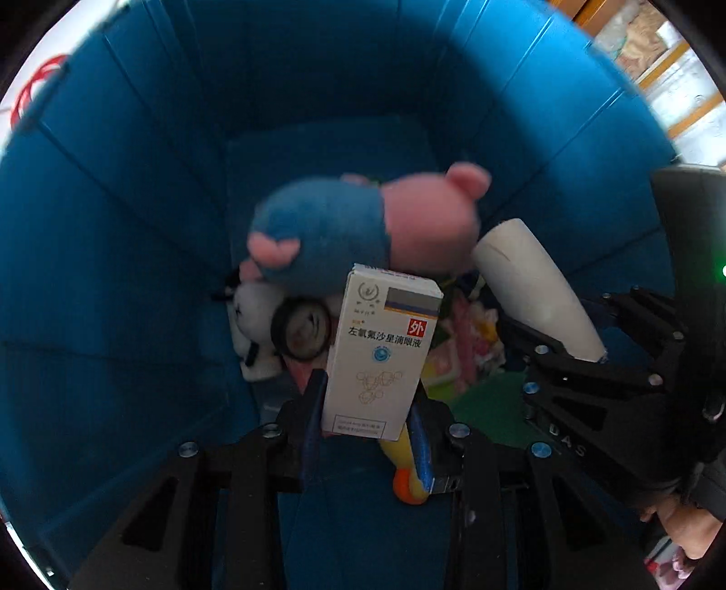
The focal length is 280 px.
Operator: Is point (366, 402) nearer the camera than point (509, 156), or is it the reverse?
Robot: point (366, 402)
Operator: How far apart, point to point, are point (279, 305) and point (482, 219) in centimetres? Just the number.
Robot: 25.1
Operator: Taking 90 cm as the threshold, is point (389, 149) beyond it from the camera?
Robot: No
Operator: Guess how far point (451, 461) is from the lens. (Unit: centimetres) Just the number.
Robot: 6.6
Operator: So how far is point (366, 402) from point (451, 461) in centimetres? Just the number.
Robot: 3.9
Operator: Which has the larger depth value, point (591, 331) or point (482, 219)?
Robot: point (482, 219)
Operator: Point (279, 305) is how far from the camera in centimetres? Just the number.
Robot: 21.6
